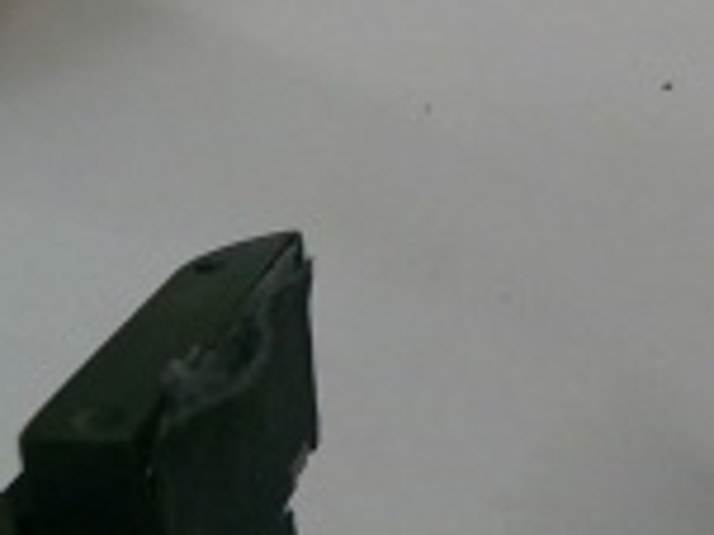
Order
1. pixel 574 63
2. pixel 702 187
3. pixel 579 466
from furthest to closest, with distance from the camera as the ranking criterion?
pixel 574 63
pixel 702 187
pixel 579 466

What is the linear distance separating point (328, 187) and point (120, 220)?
0.110 ft

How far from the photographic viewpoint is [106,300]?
6.61 inches

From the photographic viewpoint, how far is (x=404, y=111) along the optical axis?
183 mm

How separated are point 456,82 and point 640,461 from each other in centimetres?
8.0

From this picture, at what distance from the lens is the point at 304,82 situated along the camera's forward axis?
0.191 metres

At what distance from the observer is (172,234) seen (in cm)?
17.4

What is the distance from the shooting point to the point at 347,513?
5.48 inches

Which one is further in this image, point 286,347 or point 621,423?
point 621,423

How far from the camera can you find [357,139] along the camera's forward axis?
180 millimetres

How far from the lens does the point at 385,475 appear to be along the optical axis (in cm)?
14.1

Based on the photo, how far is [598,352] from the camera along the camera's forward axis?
0.146 m

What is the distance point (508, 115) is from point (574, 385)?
0.182 ft

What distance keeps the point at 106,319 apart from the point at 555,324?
67 mm

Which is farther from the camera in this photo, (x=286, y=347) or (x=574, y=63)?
(x=574, y=63)

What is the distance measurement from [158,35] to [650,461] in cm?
12.5

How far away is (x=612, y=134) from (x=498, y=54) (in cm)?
2.9

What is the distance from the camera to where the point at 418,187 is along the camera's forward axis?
0.171 meters

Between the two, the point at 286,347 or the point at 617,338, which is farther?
the point at 617,338

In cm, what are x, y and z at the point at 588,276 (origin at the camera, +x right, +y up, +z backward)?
(3.6, -0.2, -15.5)

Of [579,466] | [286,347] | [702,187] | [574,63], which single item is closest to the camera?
[286,347]

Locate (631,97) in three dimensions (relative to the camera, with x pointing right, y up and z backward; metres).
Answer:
(0.048, 0.030, -0.177)

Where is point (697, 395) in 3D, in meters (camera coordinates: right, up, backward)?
(0.048, -0.018, -0.140)
